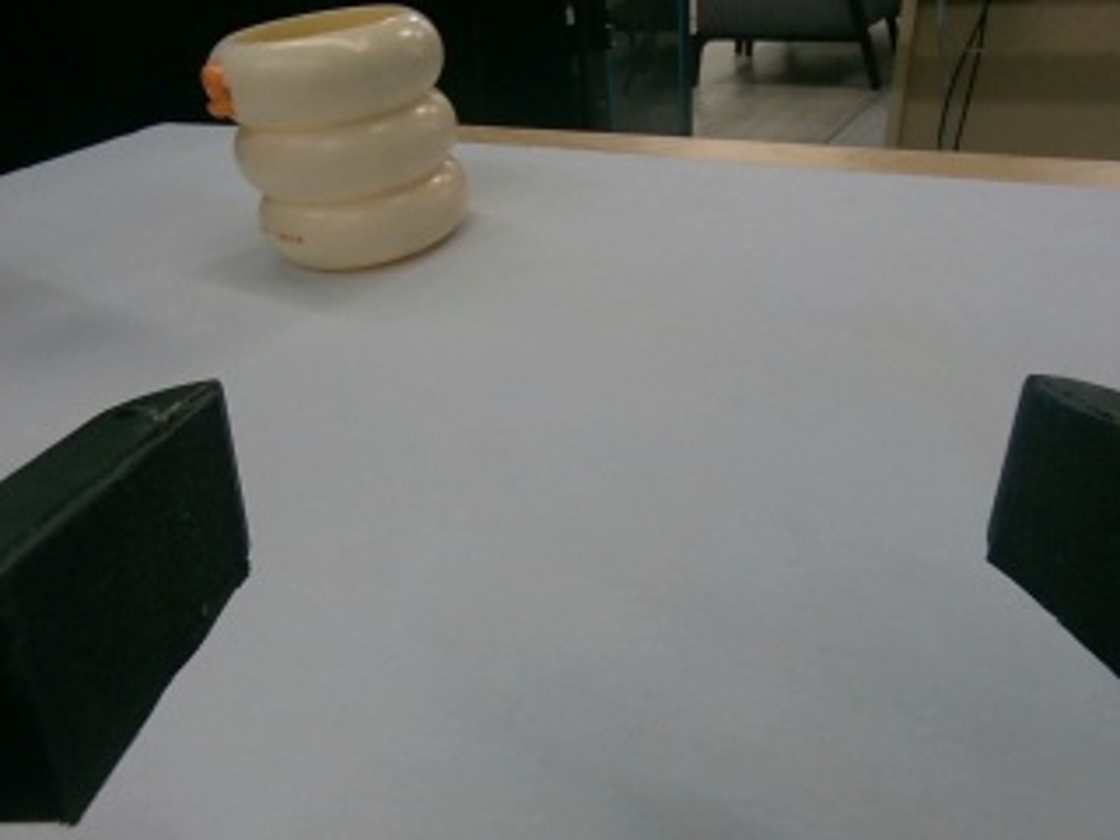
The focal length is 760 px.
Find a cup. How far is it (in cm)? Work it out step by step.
Location: (344, 134)
Opposite edges: (235, 159), (452, 119)
Size in pixels = √((452 − 235)² + (159 − 119)²) = 221 px
Physical size ≈ 9.8 cm
Depth = focal length × physical size ÷ size in pixels = 760 × 9.8 ÷ 221 = 33.7 cm
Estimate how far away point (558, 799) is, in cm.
14.2
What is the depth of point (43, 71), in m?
1.165
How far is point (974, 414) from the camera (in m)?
0.218
